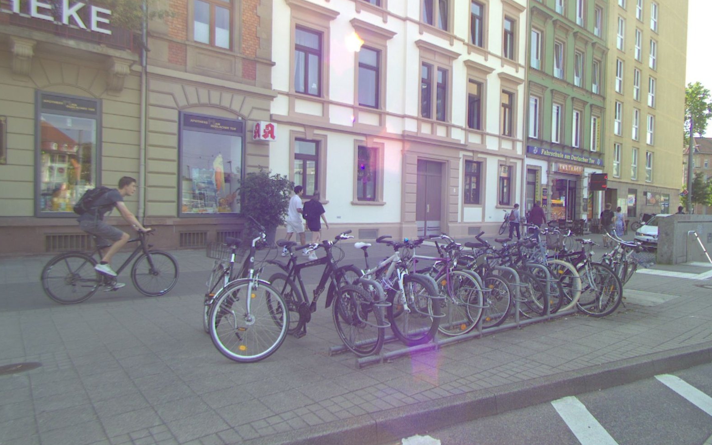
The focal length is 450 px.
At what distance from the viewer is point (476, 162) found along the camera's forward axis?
66.5ft

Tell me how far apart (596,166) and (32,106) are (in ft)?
91.8

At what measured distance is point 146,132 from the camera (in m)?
11.5

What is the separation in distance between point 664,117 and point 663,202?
6381 millimetres

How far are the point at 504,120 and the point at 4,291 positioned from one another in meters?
20.8

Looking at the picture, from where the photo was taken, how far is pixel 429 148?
705 inches

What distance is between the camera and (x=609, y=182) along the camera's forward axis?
2835 cm

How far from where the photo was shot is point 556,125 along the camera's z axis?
25248mm

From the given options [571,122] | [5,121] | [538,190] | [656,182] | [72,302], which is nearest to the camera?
[72,302]

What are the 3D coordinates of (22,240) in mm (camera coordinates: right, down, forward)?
(-7358, 377, 10198)

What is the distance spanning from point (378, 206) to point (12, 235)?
418 inches

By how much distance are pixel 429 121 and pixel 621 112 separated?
1928 cm

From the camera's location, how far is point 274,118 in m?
13.8

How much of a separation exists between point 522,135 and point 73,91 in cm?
1886

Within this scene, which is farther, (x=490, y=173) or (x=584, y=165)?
(x=584, y=165)

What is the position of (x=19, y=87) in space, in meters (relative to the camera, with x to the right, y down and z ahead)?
(-7.31, -2.82, 10.01)

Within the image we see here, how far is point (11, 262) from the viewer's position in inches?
375

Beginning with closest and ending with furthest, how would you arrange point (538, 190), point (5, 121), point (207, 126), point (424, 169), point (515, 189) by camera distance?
point (5, 121), point (207, 126), point (424, 169), point (515, 189), point (538, 190)

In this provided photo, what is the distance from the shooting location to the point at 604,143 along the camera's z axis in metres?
28.0

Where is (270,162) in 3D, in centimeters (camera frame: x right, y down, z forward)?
(-260, -175, 1387)

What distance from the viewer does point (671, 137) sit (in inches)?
1380

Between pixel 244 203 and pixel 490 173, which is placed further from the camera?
pixel 490 173
